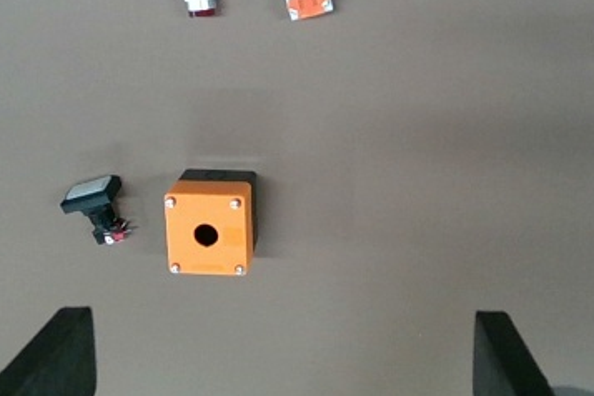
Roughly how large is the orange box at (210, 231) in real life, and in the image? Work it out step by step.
True size ≈ 9.5 cm
Edge pixels: (210, 170), (210, 273)
Apparent size = 273 - 170 = 103 px
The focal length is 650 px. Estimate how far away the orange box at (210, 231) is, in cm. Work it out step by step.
Depth = focal length × true size / apparent size = 650 × 9.5 / 103 = 60.0 cm
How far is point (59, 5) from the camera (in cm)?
58.9
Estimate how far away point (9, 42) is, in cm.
60.0
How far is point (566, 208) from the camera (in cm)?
60.9
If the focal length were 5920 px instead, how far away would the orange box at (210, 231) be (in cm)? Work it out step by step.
Depth = focal length × true size / apparent size = 5920 × 9.5 / 103 = 546.0 cm
